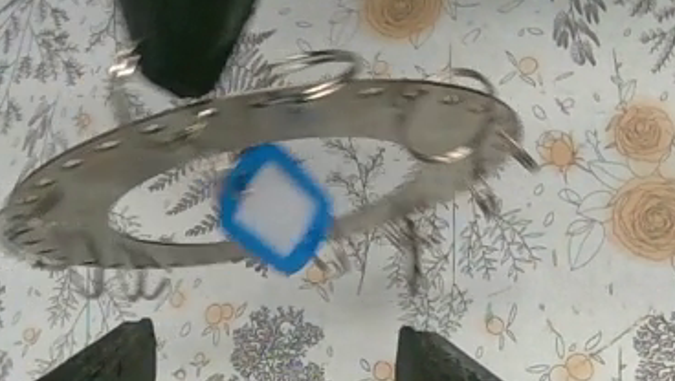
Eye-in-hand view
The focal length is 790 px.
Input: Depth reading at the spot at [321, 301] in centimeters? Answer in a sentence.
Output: Measured from the camera, the spot at [321, 301] is 40.4 centimeters away.
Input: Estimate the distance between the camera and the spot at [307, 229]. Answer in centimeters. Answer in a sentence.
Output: The camera is separated from the spot at [307, 229] by 17.0 centimeters.
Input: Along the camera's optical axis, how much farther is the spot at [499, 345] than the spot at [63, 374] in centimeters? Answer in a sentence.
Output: The difference in camera distance, the spot at [499, 345] minus the spot at [63, 374], is 26.6 centimeters.
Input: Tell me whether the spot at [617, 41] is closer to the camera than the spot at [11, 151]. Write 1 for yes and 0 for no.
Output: 1
